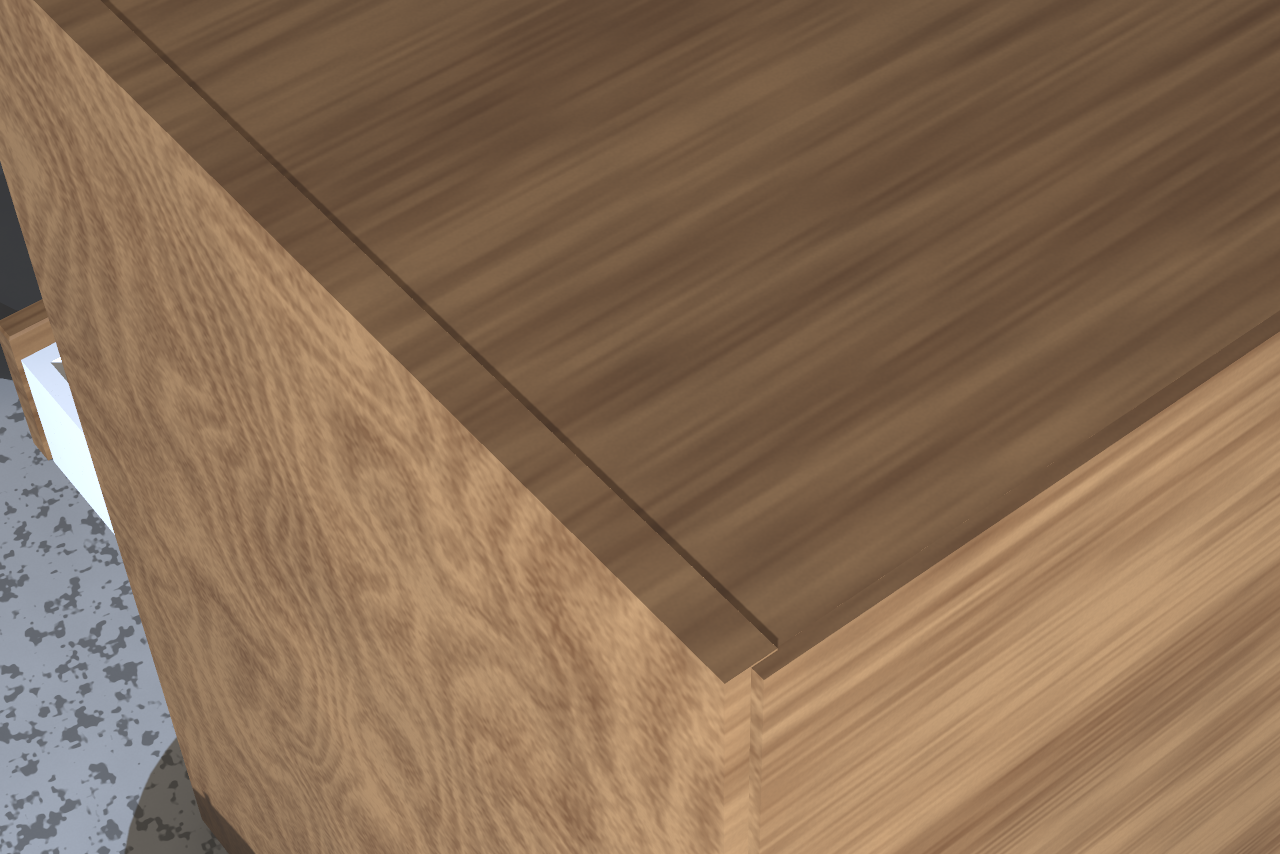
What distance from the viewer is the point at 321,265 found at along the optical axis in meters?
0.478

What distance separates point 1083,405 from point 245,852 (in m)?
0.498

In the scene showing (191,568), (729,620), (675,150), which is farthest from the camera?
(191,568)

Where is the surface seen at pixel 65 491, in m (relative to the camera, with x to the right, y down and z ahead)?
(-0.255, 0.029, 1.013)

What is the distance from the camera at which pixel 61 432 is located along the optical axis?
857 millimetres

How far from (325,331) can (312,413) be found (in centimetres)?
4.0

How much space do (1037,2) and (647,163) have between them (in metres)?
0.106

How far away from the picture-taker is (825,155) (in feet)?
1.635

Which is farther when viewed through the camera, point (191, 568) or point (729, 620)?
point (191, 568)

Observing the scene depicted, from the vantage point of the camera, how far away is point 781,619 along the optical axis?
41.3 cm

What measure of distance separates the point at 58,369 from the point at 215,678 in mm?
170

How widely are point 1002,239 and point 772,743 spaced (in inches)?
4.90

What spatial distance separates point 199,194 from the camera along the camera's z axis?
51.1cm

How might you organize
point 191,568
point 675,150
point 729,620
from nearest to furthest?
point 729,620
point 675,150
point 191,568

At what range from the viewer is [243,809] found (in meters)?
0.818

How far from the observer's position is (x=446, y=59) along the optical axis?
524mm

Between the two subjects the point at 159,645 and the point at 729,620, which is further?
the point at 159,645

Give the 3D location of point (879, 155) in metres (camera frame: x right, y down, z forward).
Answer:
(0.052, -0.059, 0.498)

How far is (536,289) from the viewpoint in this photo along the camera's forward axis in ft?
1.550

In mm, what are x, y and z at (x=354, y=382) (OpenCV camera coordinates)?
(-61, -9, 487)

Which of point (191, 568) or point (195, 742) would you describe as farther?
point (195, 742)

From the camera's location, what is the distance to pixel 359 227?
1.596 ft

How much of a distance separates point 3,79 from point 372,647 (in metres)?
0.178
